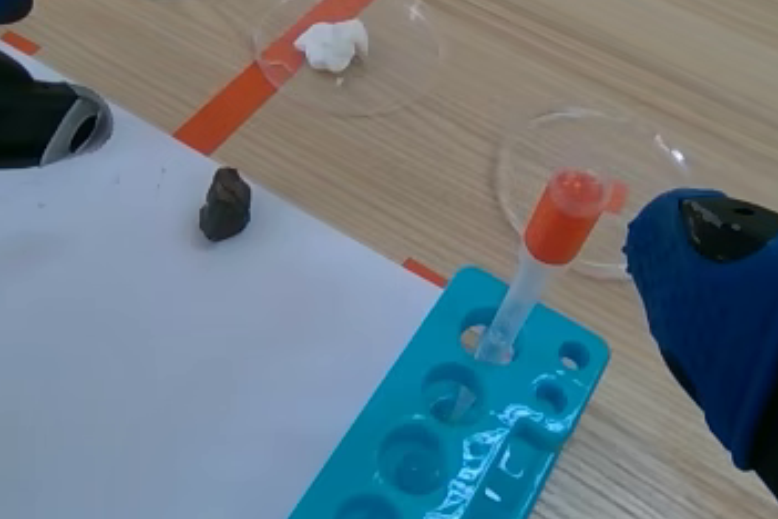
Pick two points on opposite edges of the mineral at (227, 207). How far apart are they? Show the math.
Real size ≈ 2.8 cm
Opposite edges: (214, 243), (239, 176)
Size in pixels = √((239 - 214)² + (243 - 176)²) = 72 px
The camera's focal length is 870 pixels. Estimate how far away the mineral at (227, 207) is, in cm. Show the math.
Depth = focal length · real size / size in pixels = 870 · 2.8 / 72 = 33.8 cm
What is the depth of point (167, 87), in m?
0.397
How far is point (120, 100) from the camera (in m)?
0.389
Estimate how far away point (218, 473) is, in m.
0.291
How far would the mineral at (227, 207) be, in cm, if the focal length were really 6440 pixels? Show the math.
Depth = focal length · real size / size in pixels = 6440 · 2.8 / 72 = 250.4 cm
